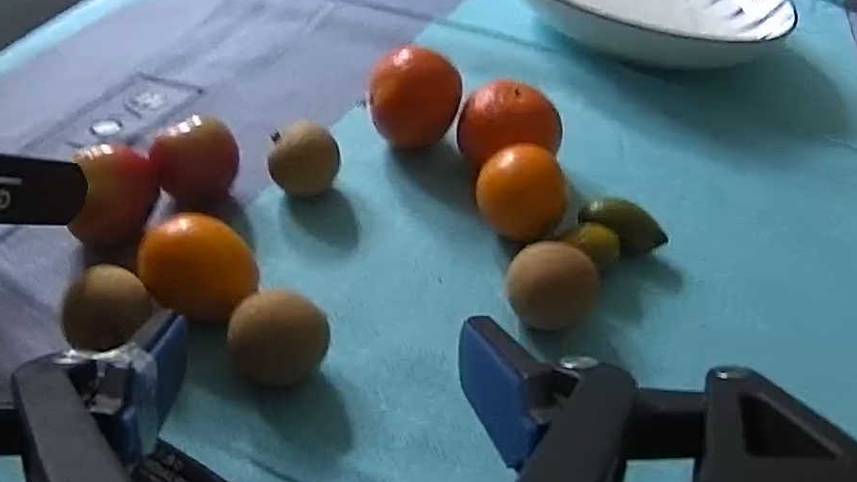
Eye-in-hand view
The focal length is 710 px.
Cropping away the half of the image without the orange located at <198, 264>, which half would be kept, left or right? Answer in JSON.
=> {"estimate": "left"}
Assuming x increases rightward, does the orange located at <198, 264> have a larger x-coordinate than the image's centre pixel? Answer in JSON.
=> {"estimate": "no"}
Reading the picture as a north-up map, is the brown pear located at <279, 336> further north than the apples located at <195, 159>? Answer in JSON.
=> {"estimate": "no"}
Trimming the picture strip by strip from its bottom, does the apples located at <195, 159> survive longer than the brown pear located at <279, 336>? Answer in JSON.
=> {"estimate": "yes"}
